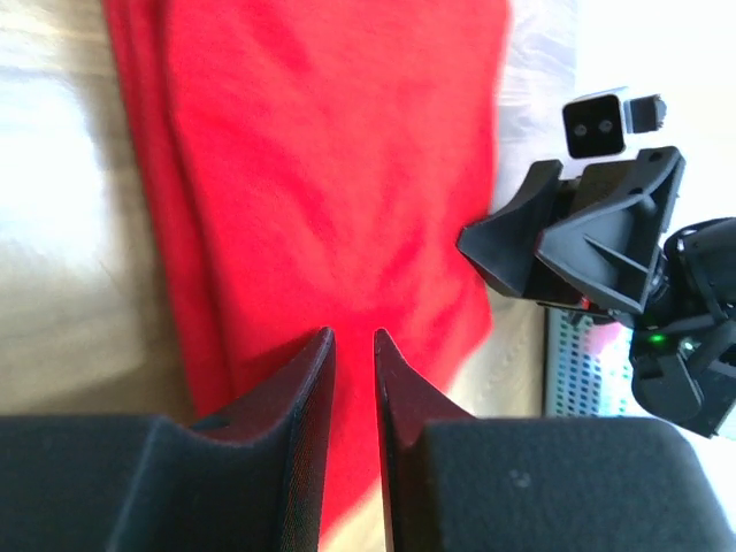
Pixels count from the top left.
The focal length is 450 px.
1. Find the distance between the spot at (572,492) and the camera.
A) 7 mm B) 15 mm C) 30 mm D) 4 mm
C)
2. Which of the spot at (311,90) and the spot at (231,44) is at the front, depth-wise?
A) the spot at (231,44) B) the spot at (311,90)
A)
3. I want to know how far the spot at (634,55) is from the camera.
A) 307 mm B) 593 mm
B)
